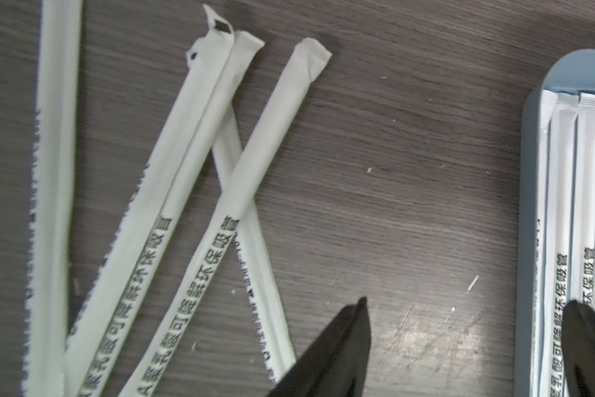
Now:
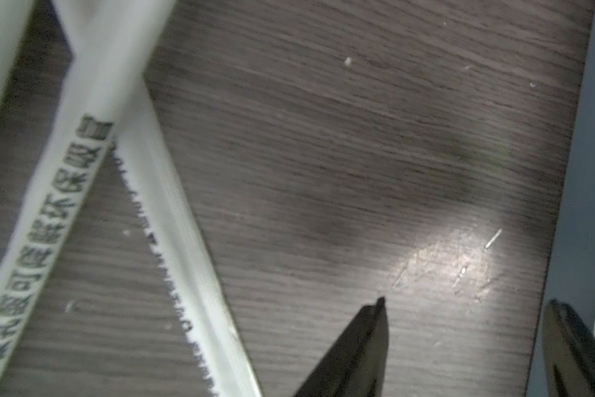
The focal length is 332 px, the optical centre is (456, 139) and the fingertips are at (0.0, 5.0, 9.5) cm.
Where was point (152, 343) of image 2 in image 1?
[241, 374]
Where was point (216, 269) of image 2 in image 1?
[286, 315]
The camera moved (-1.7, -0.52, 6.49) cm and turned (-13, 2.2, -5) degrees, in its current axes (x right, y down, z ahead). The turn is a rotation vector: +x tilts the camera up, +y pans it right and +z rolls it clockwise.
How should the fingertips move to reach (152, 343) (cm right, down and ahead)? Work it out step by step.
In image 1: (241, 374)
Lens distortion: small
Corrected for the turn = (241, 374) rotated by (13, -2.2, 5) degrees = (234, 262)
Disparity in x = 234 - 152 = 82 px
Pixels from centre = 234 - 456 = -222 px
Depth = (focal length · move right - pixels from centre · move ahead) / disparity = (332 · (-1.7) - (-222) · 6.49) / 82 = (-564.4 - (-1440.78)) / 82 = 876.38 / 82 = 10.7 cm
Right of the camera ≈ -9.8 cm
Down from the camera ≈ 6.2 cm
From the fingertips = (right, down, depth) - fingertips = (-9.8, 6.2, 10.7) - (0.0, 5.0, 9.5) = (-9.8, 1.2, 1.2) cm
Would the fingertips close on that exact spot? no
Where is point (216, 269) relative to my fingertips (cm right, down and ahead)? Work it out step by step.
In image 1: (286, 315)
Lens distortion: small
Corrected for the turn = (286, 315) rotated by (13, -2.2, 5) degrees = (274, 216)
Disparity in x = 274 - 216 = 58 px
Pixels from centre = 274 - 456 = -182 px
Depth = (focal length · move right - pixels from centre · move ahead) / disparity = (332 · (-1.7) - (-182) · 6.49) / 58 = (-564.4 - (-1181.18)) / 58 = 616.78 / 58 = 10.6 cm
Right of the camera ≈ -7.7 cm
Down from the camera ≈ 3.9 cm
From the fingertips = (right, down, depth) - fingertips = (-7.7, 3.9, 10.6) - (0.0, 5.0, 9.5) = (-7.7, -1.1, 1.1) cm
Would the fingertips close on that exact spot? no
